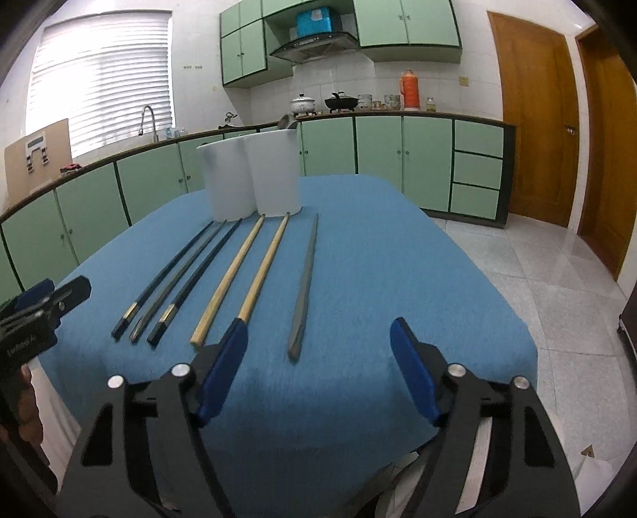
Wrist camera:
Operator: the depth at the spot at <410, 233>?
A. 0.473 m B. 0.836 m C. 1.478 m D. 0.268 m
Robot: D. 0.268 m
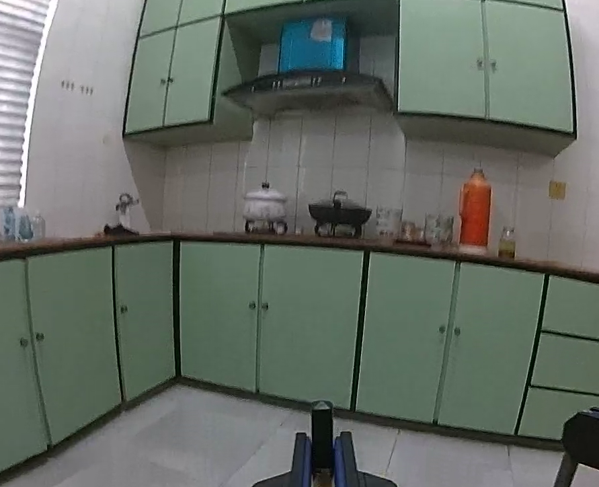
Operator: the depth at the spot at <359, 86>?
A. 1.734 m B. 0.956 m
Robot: A. 1.734 m
